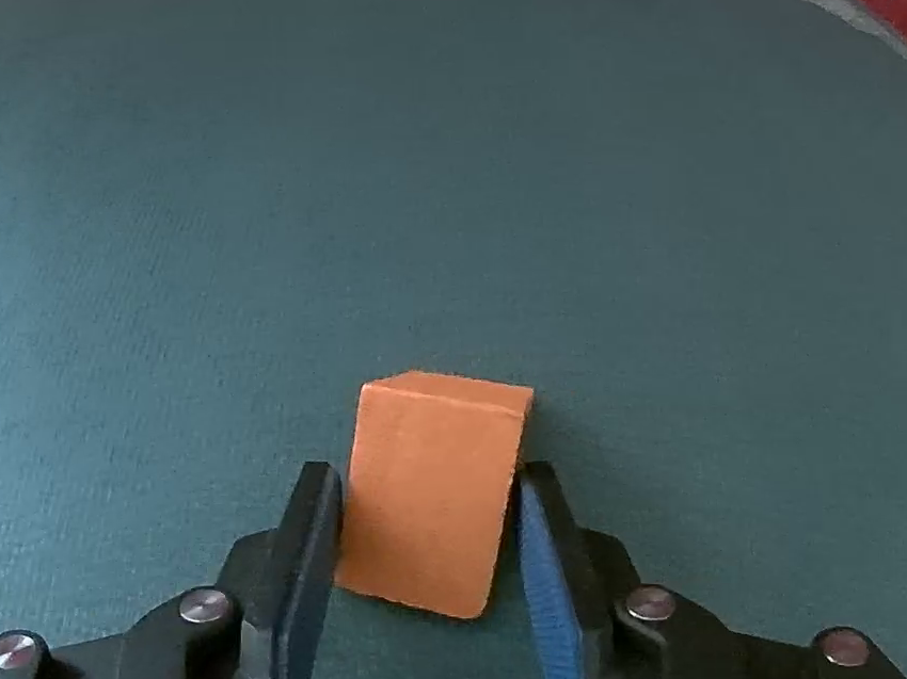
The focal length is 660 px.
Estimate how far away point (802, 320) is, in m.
0.19
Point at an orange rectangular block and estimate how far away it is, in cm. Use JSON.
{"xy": [432, 462], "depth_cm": 11.9}
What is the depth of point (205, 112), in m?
0.24
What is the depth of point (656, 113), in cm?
27.1
